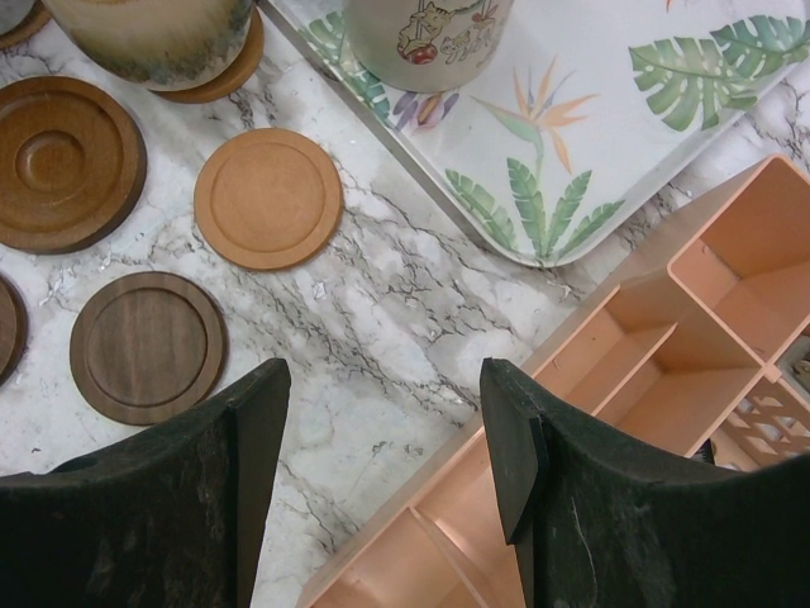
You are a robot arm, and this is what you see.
(1) How far laterally do the gripper fingers have to travel to be aligned with the leaf-patterned tray near x=600, y=95? (Unit: millimeters) Tell me briefly.
Solution: From here, 137 millimetres right.
(2) Please report the left/right offset of the coaster near x=268, y=193 from the gripper. (Unit: millimeters) Tell me briefly.
Solution: 75 millimetres left or so.
(3) Robot, how far forward along the gripper's axis is the coaster near x=268, y=193 from your fingertips? (Unit: millimeters) Tell me briefly.
Solution: Approximately 166 millimetres.
